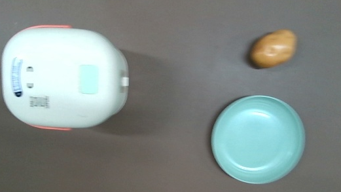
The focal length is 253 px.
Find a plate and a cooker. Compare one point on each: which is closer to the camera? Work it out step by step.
Plate: pixel (258, 139), depth ~ 57.2 cm
Cooker: pixel (63, 78), depth ~ 39.3 cm
Comparison: 39.3 < 57.2
Answer: cooker
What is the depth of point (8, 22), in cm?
57.0
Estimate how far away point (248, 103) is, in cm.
55.6
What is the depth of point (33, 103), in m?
0.400
